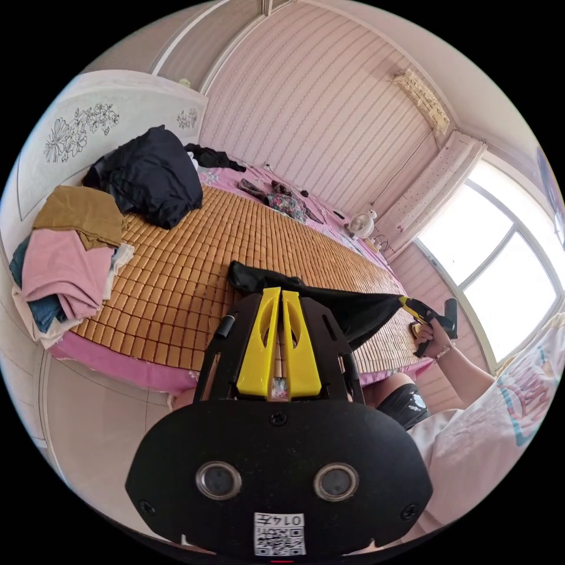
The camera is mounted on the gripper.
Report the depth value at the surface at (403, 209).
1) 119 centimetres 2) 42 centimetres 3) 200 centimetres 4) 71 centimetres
3
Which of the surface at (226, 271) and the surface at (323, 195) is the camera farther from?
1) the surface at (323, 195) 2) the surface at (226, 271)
1
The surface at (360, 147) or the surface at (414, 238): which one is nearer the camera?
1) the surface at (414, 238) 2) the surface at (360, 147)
2
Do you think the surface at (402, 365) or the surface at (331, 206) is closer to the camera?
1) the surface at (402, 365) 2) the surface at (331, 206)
1
